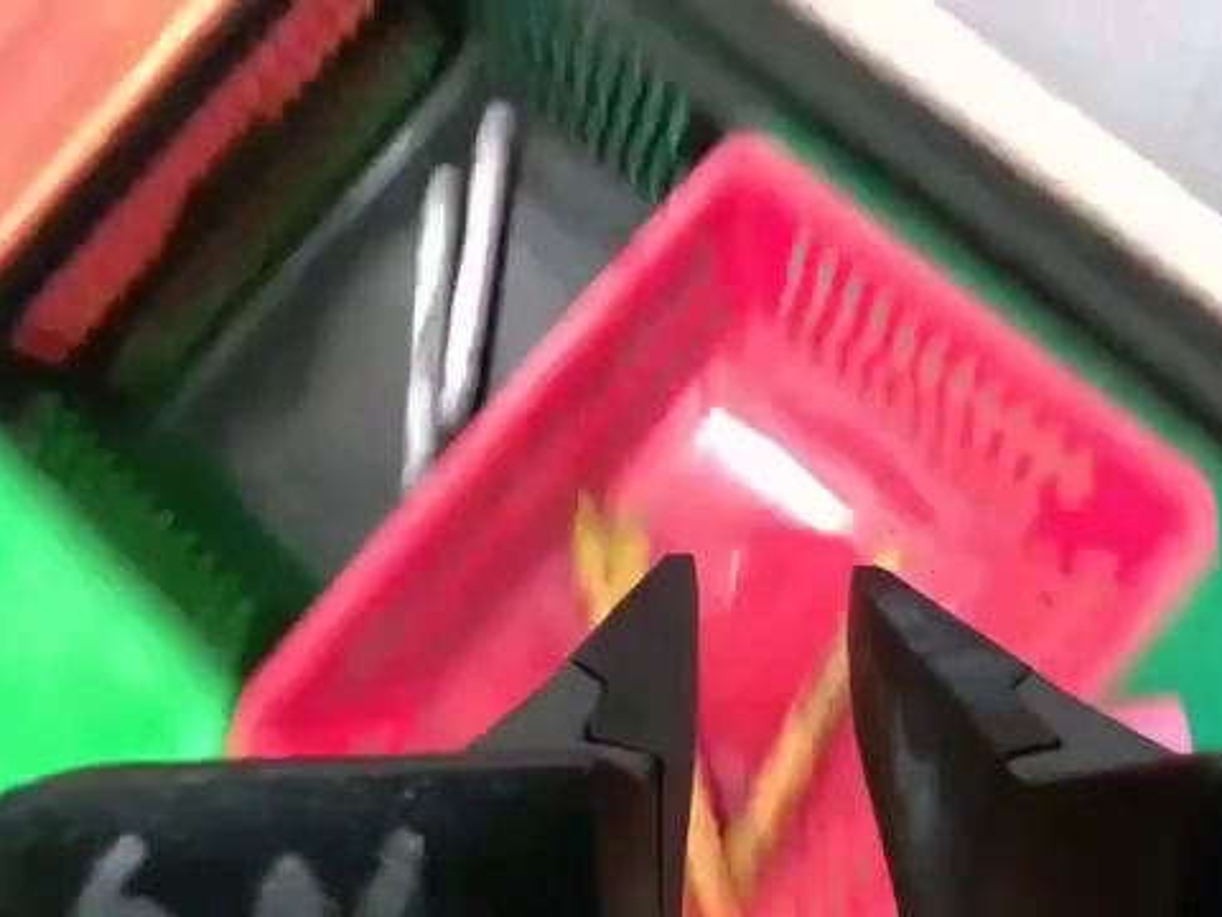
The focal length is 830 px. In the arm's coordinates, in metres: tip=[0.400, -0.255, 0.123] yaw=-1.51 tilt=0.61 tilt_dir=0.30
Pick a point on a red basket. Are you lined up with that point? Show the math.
Red basket: at (767, 762)
Where the gripper would land if it went straight down: (805, 627)
Error right in the image ≈ -0.010 m
Error up in the image ≈ -0.029 m
Image right, in the arm's axes = (cos(yaw), sin(yaw)) = (cos(-1.51), sin(-1.51)) = (0.061, -0.998)
Image up, in the arm's axes = (-sin(yaw), cos(yaw)) = (0.998, 0.061)
Move = error right × image right + error up × image up = -0.010 × (0.061, -0.998) + (-0.029) × (0.998, 0.061) = (-0.030, 0.008) m
New position = tip + move = (0.400, -0.255) + (-0.030, 0.008) = (0.370, -0.247) m
Distance to move = √((-0.030)² + 0.008²) = 0.031 m
Lined up (within 0.02 m)? 0.031 ≥ 0.02, so no
